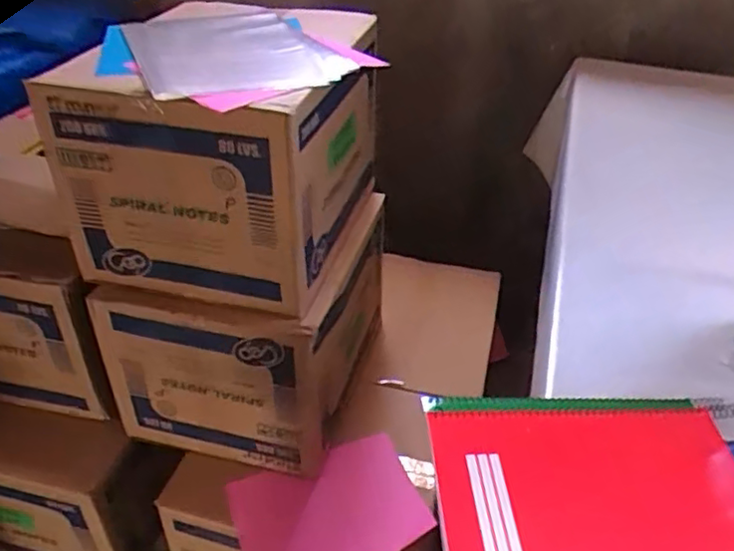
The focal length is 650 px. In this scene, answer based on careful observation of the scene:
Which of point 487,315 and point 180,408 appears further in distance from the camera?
point 487,315

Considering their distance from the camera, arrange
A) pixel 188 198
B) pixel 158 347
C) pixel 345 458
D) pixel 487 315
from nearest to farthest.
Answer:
pixel 188 198 → pixel 158 347 → pixel 345 458 → pixel 487 315

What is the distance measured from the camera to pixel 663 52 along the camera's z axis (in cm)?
141.4

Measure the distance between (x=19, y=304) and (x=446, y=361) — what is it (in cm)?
78.3

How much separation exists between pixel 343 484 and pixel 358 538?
0.304 ft

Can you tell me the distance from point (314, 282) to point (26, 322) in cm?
44.0

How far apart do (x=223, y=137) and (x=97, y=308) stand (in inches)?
13.48

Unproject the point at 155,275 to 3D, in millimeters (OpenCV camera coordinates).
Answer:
(-286, 0, 886)

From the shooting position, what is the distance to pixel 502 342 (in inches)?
63.45

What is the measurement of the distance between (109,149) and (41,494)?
0.557m

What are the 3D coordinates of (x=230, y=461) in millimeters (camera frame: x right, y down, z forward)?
(-211, 289, 1012)

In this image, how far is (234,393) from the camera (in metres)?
0.928

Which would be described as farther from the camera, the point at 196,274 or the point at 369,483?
the point at 369,483

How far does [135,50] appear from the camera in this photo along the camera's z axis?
862mm

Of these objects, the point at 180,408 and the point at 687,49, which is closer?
the point at 180,408

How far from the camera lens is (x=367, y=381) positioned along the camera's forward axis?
3.844 ft

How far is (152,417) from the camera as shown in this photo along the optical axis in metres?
1.014

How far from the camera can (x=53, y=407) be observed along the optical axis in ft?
3.493

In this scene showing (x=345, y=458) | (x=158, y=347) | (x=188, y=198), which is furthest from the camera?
(x=345, y=458)

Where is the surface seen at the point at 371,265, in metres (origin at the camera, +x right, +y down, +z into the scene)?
(0.009, -0.017, 1.122)

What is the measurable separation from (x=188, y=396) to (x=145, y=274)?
19.6 centimetres

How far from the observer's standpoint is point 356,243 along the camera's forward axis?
101.8 cm

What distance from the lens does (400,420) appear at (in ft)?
3.902
